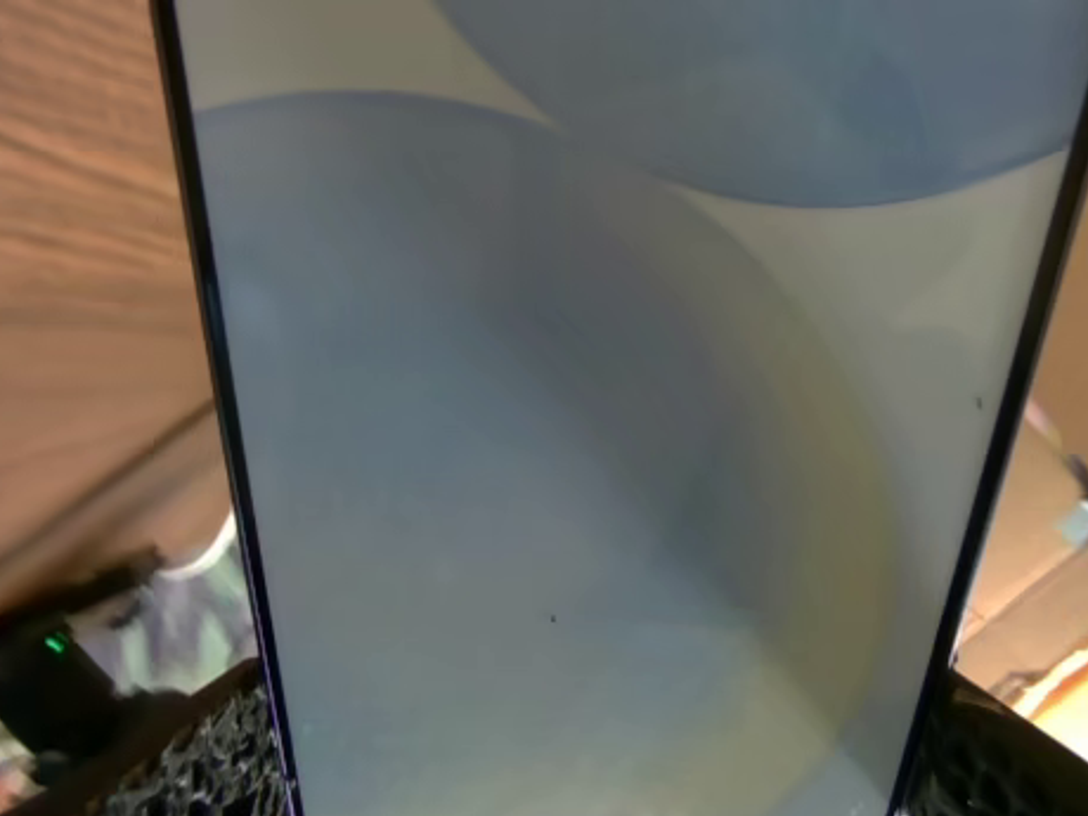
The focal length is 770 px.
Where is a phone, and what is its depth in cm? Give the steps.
Location: (632, 244)
Endpoints: (223, 425), (1015, 425)
Size in pixels = 1015 - 223 = 792 px
Physical size ~ 7.7 cm
Distance from the camera = focal length * physical size / size in pixels = 770 * 7.7 / 792 = 7.5 cm
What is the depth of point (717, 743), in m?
0.089
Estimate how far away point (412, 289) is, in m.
0.071
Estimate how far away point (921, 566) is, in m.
0.080
